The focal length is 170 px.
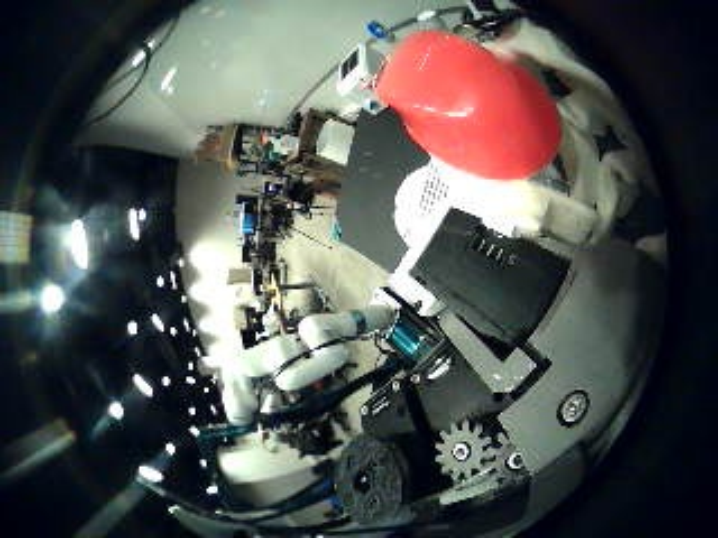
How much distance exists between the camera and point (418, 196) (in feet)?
1.174

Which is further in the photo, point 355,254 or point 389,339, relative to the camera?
point 355,254

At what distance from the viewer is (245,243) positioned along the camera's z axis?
4.689 m

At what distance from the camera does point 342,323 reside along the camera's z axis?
0.489 metres

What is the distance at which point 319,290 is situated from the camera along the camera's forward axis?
8.748 ft

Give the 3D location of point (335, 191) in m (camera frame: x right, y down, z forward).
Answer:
(-0.257, -0.906, 1.971)

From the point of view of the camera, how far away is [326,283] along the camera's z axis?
2.536 metres

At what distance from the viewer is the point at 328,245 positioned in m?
2.454

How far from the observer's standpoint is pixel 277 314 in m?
1.798

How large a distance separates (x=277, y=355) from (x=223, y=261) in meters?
5.954

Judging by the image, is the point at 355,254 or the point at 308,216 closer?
the point at 355,254

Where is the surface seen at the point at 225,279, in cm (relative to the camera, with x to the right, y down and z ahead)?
(-437.1, 44.3, 480.6)

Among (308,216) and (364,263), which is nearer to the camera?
(364,263)

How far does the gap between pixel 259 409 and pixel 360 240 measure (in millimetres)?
640

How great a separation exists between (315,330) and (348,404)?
103.02 inches

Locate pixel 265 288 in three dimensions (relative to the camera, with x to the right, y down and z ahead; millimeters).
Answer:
(-1470, 361, 2559)

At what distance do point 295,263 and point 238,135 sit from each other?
2.761 m

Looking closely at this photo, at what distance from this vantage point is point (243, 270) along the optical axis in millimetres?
4785

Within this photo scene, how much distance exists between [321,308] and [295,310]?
1.489m

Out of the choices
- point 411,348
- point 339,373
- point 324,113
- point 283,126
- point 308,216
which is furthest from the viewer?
point 308,216

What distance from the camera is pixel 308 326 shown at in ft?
1.457

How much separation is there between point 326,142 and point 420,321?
1.237m

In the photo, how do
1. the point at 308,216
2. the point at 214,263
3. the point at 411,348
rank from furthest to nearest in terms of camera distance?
the point at 214,263 → the point at 308,216 → the point at 411,348
